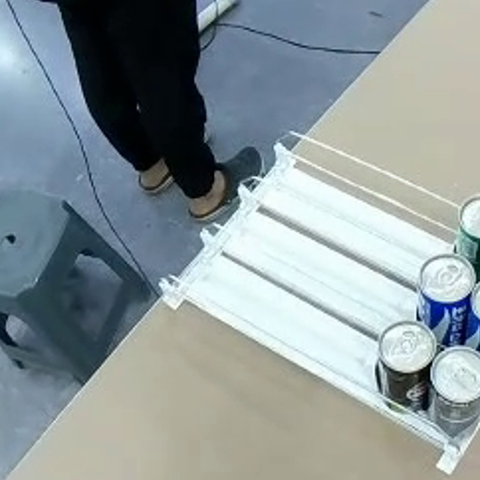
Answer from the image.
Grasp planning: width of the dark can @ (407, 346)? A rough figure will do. Approx. 5 centimetres
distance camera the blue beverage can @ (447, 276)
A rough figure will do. Approx. 63 centimetres
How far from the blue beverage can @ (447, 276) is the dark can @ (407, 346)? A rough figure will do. Approx. 7 centimetres
